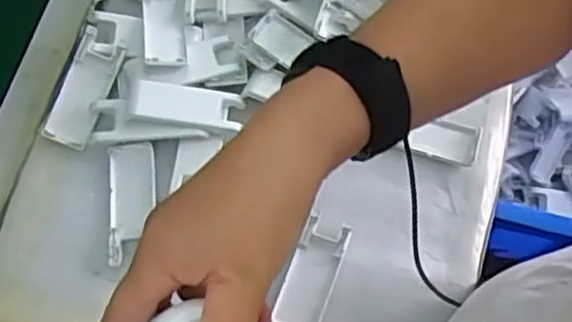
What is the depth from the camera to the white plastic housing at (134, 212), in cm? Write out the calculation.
Edges: (121, 144), (120, 267)
Physical span across the view ~ 10.4 cm
Span in the image = sqrt((121 - 120)**2 + (267 - 144)**2) = 123 px
Focal length ~ 700 px
Distance from the camera = focal length * physical span / span in the image = 700 * 10.4 / 123 = 59.2 cm
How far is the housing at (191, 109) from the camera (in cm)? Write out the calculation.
Edges: (127, 104), (241, 123)
Physical span across the view ~ 10.2 cm
Span in the image = sqrt((241 - 127)**2 + (123 - 104)**2) = 116 px
Distance from the camera = focal length * physical span / span in the image = 700 * 10.2 / 116 = 61.6 cm
